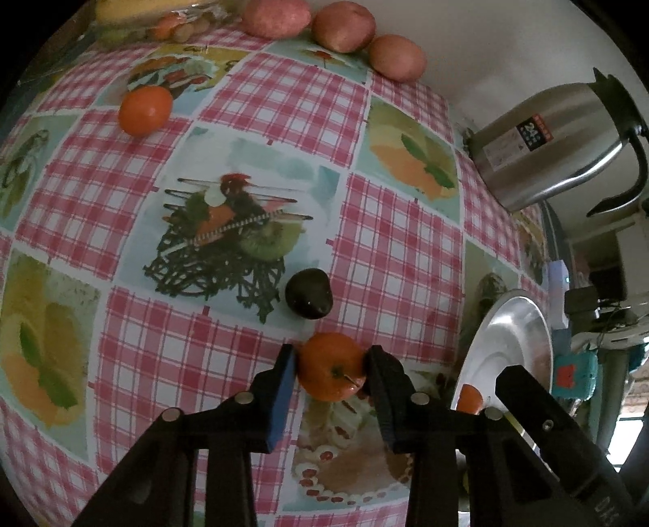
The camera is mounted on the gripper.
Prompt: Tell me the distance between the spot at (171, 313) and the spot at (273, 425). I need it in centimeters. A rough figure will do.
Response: 8 cm

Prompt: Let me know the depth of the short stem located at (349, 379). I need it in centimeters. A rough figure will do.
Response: 11 cm

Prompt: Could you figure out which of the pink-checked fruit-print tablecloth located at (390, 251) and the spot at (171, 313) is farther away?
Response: The pink-checked fruit-print tablecloth located at (390, 251)

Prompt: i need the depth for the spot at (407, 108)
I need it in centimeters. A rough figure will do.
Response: 21 cm

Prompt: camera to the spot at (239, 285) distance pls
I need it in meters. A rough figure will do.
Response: 0.13 m

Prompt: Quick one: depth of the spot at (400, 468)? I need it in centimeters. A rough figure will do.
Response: 14 cm

